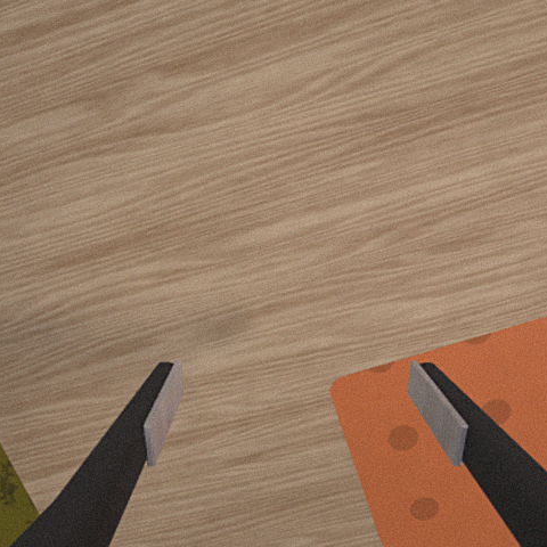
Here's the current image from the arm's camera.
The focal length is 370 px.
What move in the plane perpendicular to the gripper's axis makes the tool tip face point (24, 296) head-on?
15.1 cm left; 0.0 cm up.
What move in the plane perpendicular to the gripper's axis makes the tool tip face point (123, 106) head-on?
8.3 cm left; 10.2 cm up.
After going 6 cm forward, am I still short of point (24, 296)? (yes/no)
Yes.
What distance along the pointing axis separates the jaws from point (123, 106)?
8.7 cm.
